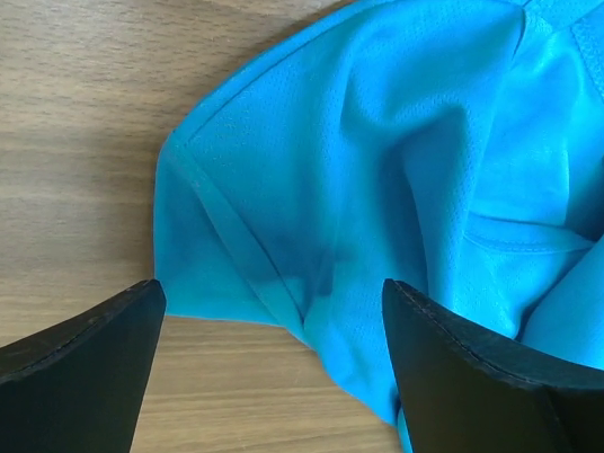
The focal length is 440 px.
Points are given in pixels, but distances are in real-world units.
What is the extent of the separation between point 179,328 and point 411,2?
145 millimetres

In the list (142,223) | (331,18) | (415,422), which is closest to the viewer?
(415,422)

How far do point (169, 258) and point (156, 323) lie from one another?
2.7 cm

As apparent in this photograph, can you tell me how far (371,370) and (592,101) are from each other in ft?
0.449

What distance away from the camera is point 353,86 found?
13.8 cm

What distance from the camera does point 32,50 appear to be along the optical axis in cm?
12.6

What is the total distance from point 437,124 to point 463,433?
0.090m

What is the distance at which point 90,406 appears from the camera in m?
0.092

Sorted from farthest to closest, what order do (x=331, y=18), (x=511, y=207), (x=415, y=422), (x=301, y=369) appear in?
(x=301, y=369)
(x=511, y=207)
(x=331, y=18)
(x=415, y=422)

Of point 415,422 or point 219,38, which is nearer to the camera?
point 415,422

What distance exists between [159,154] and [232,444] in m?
0.154

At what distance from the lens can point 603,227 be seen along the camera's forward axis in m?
0.192

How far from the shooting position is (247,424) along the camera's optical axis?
0.214m

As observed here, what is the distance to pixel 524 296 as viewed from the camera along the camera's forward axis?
19.0cm

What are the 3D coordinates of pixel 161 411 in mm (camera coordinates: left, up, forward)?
(65, -86, 199)

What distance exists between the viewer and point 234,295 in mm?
169

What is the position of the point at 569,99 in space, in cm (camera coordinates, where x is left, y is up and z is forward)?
(-10.1, 4.8, 16.9)

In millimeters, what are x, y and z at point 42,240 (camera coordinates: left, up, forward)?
(91, -5, 151)

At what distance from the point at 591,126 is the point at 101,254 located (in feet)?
0.641

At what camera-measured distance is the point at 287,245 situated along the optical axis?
16.1 cm

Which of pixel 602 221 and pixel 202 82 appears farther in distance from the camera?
pixel 602 221

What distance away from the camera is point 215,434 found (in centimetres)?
21.3

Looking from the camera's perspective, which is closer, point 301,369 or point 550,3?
point 550,3
